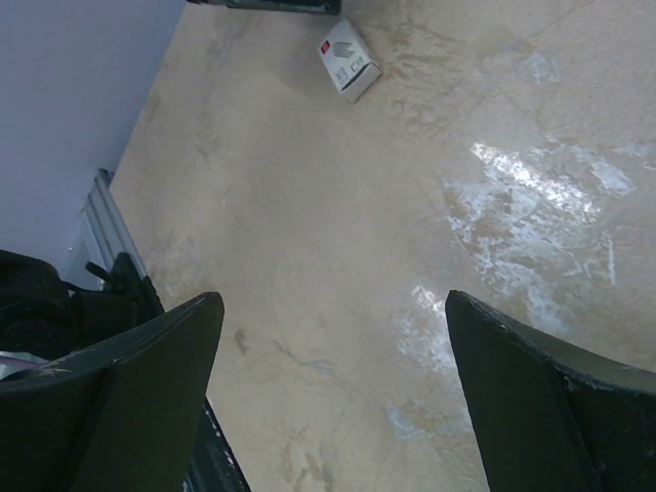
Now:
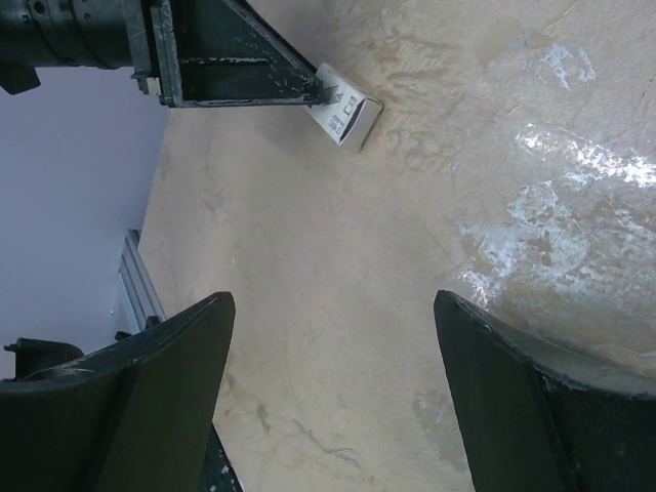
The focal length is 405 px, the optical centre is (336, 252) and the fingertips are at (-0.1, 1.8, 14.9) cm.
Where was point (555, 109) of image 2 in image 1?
[528, 99]
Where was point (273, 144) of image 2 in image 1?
[279, 91]
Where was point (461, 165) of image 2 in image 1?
[451, 134]
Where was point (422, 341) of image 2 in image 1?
[401, 270]
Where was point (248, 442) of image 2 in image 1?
[223, 363]
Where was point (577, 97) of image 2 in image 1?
[545, 93]
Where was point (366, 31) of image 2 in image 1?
[384, 15]
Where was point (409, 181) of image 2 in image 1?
[406, 143]
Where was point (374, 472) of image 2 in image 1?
[345, 376]
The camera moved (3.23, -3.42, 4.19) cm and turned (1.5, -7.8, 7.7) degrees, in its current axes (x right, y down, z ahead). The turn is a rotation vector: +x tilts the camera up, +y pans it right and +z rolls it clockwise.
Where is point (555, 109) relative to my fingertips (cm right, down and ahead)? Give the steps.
Match in image 1: (528, 99)
Lens distortion: small
Without the rotation = (528, 99) rotated by (-1.5, 7.8, -7.7) degrees = (574, 70)
Parallax in y = 70 - 109 = -39 px
Pixels from centre = 70 - 252 = -182 px
Depth = (focal length × move down - pixels from centre × move ahead) / parallax = (405 × (-3.42) - (-182) × 4.19) / (-39) = (-1385.1 - (-762.58)) / (-39) = -622.52 / (-39) = 16.0 cm
Right of the camera = (x - centre x) × depth / focal length = (555 - 336) × 16.0 / 405 = 8.7 cm
Down from the camera = (y - centre y) × depth / focal length = (109 - 252) × 16.0 / 405 = -5.6 cm
Offset = (right, down, depth) - fingertips = (8.7, -5.6, 16.0) - (-0.1, 1.8, 14.9) = (8.8, -7.4, 1.1) cm
Between the fingers? no
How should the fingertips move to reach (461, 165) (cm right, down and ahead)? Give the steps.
Match in image 1: (451, 134)
Lens distortion: small
Without the rotation = (451, 134) rotated by (-1.5, 7.8, -7.7) degrees = (495, 122)
Parallax in y = 122 - 165 = -43 px
Pixels from centre = 122 - 252 = -130 px
Depth = (focal length × move down - pixels from centre × move ahead) / parallax = (405 × (-3.42) - (-130) × 4.19) / (-43) = (-1385.1 - (-544.7)) / (-43) = -840.4 / (-43) = 19.5 cm
Right of the camera = (x - centre x) × depth / focal length = (461 - 336) × 19.5 / 405 = 6.0 cm
Down from the camera = (y - centre y) × depth / focal length = (165 - 252) × 19.5 / 405 = -4.2 cm
Offset = (right, down, depth) - fingertips = (6.0, -4.2, 19.5) - (-0.1, 1.8, 14.9) = (6.1, -6.0, 4.6) cm
Between the fingers? no
